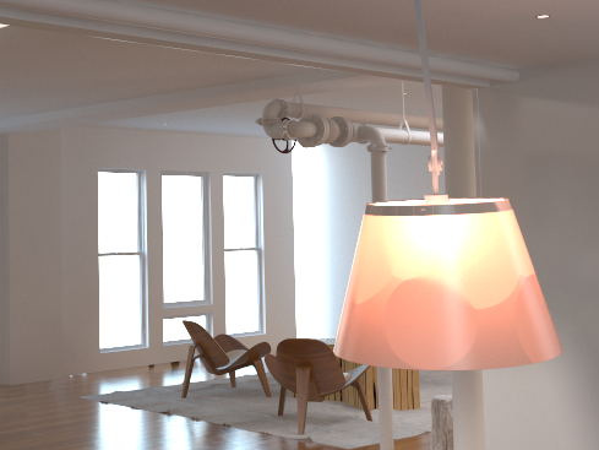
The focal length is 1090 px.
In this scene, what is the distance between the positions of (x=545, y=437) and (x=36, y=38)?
3.44 metres

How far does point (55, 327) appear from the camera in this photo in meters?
11.8

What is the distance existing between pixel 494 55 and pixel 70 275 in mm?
8044

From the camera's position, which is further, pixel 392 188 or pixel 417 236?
pixel 392 188

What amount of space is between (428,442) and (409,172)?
6423 mm

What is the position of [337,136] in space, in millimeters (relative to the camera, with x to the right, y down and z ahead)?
(258, -607, 7487)

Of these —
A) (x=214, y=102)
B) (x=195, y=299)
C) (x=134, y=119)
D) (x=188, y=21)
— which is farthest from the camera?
(x=195, y=299)

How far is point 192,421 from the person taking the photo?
916cm

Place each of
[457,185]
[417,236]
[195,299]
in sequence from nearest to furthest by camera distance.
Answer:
1. [417,236]
2. [457,185]
3. [195,299]

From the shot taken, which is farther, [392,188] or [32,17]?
[392,188]

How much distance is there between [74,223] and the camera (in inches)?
478

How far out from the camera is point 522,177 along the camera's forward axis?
17.6 feet

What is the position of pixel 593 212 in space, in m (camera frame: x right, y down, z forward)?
(1.34, -0.06, 5.13)

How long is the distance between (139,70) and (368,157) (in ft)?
24.7

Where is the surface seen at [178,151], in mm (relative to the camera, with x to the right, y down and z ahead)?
(-1503, -910, 13377)

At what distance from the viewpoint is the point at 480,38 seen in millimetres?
4475

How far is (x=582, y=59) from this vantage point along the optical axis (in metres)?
5.14

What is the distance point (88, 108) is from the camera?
372 inches

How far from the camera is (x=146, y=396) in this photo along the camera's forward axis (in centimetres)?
1039

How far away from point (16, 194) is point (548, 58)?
24.9ft

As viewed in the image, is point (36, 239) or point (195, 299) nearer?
point (36, 239)

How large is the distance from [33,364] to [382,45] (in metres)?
8.01

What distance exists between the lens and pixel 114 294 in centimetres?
1267
